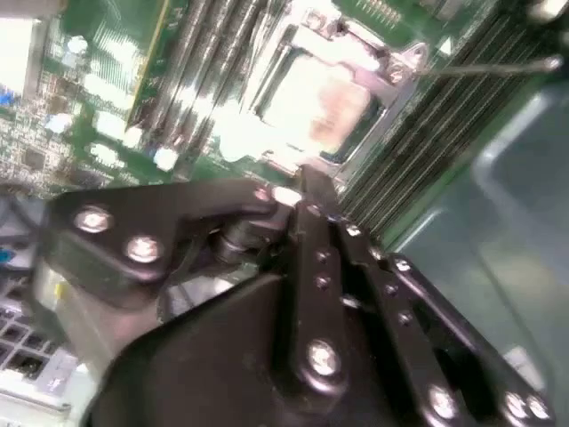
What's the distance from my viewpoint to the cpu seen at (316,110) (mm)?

The camera is separated from the cpu seen at (316,110) by 184 mm.

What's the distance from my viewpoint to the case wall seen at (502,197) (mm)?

The camera is separated from the case wall seen at (502,197) by 170 mm.

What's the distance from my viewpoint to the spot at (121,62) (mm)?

The camera is separated from the spot at (121,62) by 180 mm.

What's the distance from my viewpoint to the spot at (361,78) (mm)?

The camera is separated from the spot at (361,78) by 173 mm.

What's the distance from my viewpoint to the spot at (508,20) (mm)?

The camera is separated from the spot at (508,20) by 160 mm.

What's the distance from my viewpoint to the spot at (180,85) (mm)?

The camera is separated from the spot at (180,85) by 179 mm.

